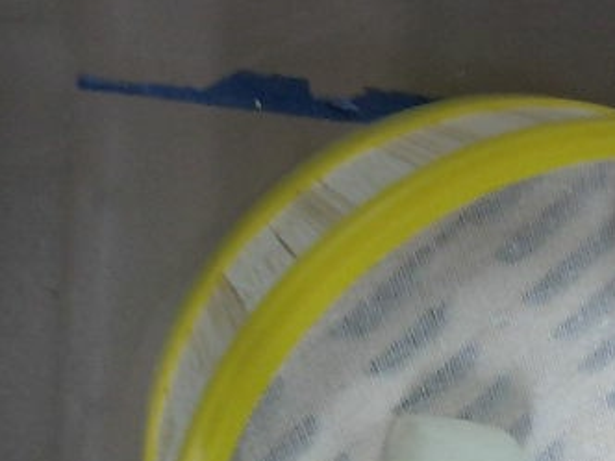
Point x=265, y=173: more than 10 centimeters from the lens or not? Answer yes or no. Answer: Yes.
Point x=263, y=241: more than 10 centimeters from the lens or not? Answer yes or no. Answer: Yes.
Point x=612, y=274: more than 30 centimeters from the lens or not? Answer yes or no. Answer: No.
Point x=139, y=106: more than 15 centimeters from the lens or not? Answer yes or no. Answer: Yes.
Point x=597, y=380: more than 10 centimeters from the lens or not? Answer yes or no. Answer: Yes.
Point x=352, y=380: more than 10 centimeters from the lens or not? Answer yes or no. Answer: Yes.
